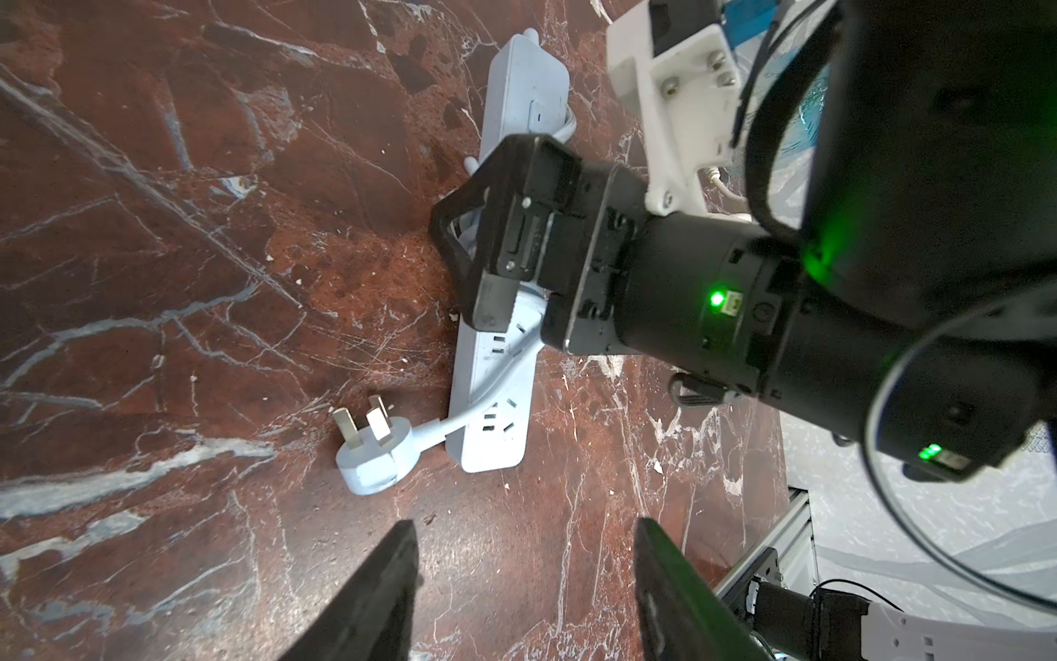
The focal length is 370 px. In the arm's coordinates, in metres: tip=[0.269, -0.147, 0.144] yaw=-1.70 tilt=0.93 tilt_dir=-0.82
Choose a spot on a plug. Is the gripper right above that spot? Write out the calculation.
Plug: pixel (375, 453)
Going straight down, the gripper lands at: (375, 477)
Offset right in the picture ≈ -0.001 m
Offset up in the picture ≈ 0.011 m
Picture right, in the arm's axes = (cos(yaw), sin(yaw)) = (cos(-1.70), sin(-1.70)) = (-0.129, -0.992)
Picture up, in the arm's axes = (-sin(yaw), cos(yaw)) = (0.992, -0.129)
Move = offset right × picture right + offset up × picture up = -0.001 × (-0.129, -0.992) + 0.011 × (0.992, -0.129) = (0.011, 0.000) m
Target = tip + move = (0.269, -0.147) + (0.011, 0.000) = (0.280, -0.147) m
Length of the move = √(0.011² + 0.000²) = 0.011 m
Lined up (within 0.02 m)? 0.011 < 0.02, so yes
